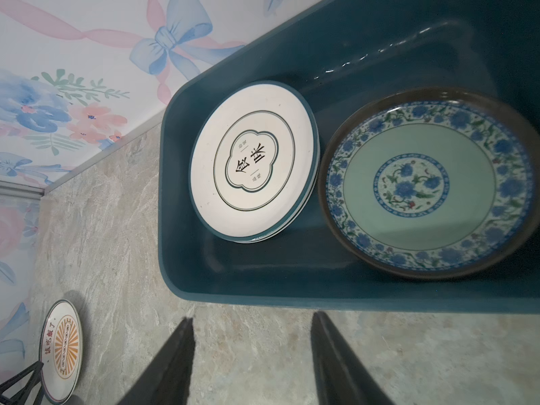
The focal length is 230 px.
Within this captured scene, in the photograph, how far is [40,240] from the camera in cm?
57.7

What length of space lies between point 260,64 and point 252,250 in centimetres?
20.9

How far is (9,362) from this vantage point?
0.54 metres

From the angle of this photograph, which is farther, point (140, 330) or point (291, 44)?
point (140, 330)

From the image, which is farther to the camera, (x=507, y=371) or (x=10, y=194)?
(x=10, y=194)

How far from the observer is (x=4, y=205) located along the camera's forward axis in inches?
23.17

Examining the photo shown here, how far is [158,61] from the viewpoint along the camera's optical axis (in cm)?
35.0

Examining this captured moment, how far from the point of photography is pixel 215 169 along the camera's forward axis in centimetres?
29.7

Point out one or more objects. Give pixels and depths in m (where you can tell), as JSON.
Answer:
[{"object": "emblem plate", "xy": [252, 161], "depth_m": 0.275}, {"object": "blue-green patterned plate", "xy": [431, 182], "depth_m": 0.206}, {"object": "teal plastic bin", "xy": [291, 290]}]

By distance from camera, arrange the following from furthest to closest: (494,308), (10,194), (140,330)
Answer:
(10,194)
(140,330)
(494,308)

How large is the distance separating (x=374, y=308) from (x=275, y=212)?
11.9 centimetres

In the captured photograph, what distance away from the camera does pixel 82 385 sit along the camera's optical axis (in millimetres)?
398

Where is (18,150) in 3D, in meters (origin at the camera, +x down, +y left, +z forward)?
(-0.113, 0.586, 0.476)

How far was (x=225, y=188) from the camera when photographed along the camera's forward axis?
28.8 cm

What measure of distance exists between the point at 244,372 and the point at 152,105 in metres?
0.45

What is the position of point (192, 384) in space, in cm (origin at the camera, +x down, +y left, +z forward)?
(23.1, 10.6, 29.9)

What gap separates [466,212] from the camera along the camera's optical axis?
0.630ft

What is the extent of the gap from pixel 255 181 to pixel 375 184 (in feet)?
0.41
